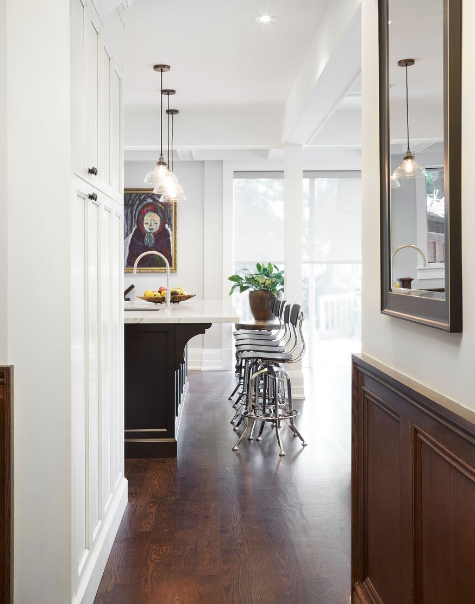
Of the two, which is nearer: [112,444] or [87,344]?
[87,344]

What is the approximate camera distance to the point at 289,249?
5628 mm

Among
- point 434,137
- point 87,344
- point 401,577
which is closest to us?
point 434,137

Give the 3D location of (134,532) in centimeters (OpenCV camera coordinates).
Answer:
(-48, 108, 267)

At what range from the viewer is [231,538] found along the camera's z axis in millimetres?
2609

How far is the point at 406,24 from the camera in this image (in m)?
1.51

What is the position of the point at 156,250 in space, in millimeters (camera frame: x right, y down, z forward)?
(-1040, -666, 7299)

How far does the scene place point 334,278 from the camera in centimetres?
752

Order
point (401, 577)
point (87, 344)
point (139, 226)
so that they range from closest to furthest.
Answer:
point (401, 577) < point (87, 344) < point (139, 226)

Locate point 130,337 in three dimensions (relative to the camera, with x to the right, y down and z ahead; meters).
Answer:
(-0.73, 0.24, 3.84)

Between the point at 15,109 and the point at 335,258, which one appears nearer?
the point at 15,109

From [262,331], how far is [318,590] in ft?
11.0

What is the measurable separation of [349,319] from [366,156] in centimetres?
571

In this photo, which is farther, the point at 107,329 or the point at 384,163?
the point at 107,329

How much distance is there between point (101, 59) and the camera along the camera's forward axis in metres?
2.38

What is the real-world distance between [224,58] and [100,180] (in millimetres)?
2318

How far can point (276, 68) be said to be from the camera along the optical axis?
4.43 meters

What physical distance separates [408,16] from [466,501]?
1.21m

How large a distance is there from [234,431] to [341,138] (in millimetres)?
3180

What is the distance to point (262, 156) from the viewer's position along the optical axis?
7.12 metres

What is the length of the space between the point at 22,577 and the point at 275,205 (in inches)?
241

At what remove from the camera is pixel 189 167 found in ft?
24.2

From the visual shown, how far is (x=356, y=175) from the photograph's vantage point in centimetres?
739
